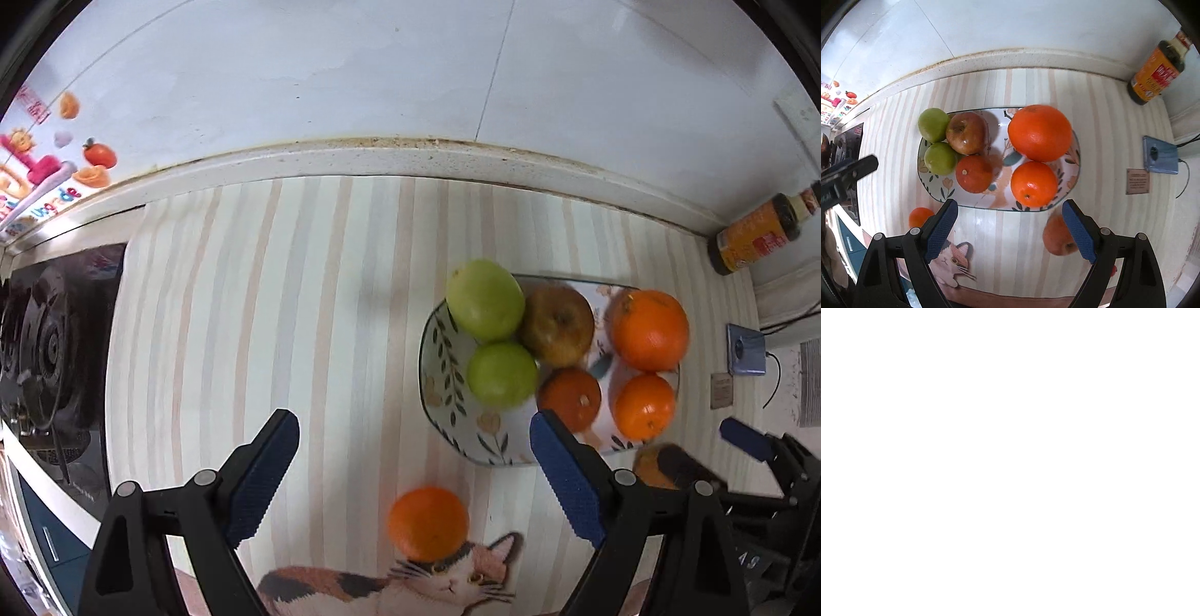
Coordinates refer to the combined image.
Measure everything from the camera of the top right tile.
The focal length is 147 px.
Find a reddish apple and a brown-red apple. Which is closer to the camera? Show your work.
Reddish apple: at (1058, 239), depth ≈ 16.0 cm
Brown-red apple: at (966, 132), depth ≈ 18.6 cm
Depths: 16.0 < 18.6
Closer: reddish apple
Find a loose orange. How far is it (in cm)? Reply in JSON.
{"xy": [919, 217], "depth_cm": 20.3}
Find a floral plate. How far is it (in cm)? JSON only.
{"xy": [1076, 151], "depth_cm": 19.9}
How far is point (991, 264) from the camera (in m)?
0.219
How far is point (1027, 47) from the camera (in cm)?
21.2
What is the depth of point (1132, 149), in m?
0.207
